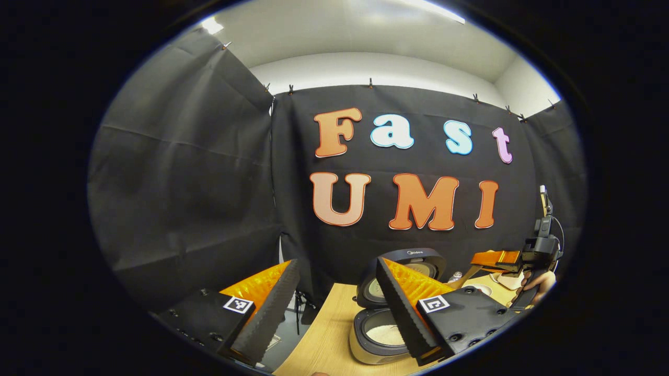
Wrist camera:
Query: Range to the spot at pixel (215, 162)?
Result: 52.9 cm
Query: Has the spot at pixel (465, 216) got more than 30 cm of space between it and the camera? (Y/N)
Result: Y
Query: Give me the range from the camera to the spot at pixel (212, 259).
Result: 43.6 cm
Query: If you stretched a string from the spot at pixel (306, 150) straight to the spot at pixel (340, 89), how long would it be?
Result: 51.8 cm
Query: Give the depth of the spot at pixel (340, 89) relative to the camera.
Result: 88.7 cm
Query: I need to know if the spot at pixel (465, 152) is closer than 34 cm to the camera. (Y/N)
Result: N
